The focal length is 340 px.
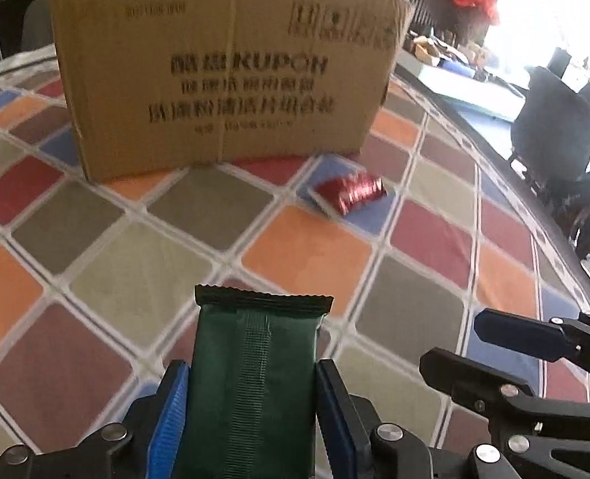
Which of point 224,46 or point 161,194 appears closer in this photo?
point 224,46

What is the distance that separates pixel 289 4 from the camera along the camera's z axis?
0.557ft

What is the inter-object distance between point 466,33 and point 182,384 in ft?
9.740

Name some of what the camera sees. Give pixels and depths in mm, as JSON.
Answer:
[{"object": "dark green foil snack packet", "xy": [250, 416], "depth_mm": 97}, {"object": "box", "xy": [225, 83], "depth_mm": 200}]

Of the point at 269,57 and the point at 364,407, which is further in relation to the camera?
the point at 269,57

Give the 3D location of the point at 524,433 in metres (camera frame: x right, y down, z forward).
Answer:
(0.080, 0.060, 0.081)

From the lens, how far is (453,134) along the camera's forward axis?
396 mm

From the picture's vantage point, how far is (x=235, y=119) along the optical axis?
0.226m

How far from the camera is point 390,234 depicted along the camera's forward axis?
24.2cm

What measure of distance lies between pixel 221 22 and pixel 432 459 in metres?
0.218

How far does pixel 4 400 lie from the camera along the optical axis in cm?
11.2

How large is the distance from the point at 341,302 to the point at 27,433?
0.186m

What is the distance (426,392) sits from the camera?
0.168m

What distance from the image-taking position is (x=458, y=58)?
6.723 ft

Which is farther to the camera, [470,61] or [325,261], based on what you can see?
[470,61]

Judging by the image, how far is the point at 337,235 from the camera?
0.229m

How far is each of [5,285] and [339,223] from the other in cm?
22.7

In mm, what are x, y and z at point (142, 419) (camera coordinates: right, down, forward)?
(-39, 47, 73)
